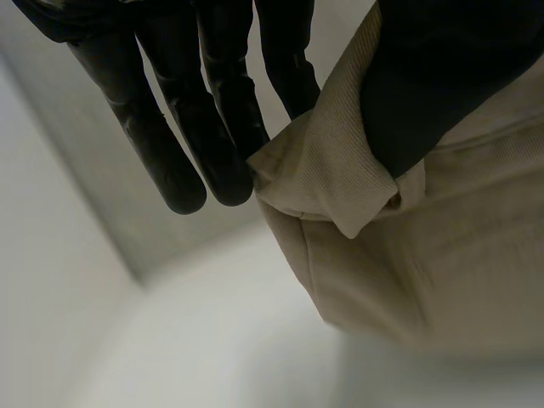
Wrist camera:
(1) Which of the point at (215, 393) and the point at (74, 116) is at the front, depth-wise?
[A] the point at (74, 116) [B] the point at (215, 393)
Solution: [B] the point at (215, 393)
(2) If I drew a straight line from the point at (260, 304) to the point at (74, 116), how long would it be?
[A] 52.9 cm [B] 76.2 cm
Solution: [A] 52.9 cm
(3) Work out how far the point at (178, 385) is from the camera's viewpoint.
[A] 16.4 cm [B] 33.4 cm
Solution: [B] 33.4 cm
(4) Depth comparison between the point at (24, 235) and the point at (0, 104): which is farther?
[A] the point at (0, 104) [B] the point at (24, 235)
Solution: [A] the point at (0, 104)
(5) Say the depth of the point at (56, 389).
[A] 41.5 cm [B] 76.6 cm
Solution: [A] 41.5 cm
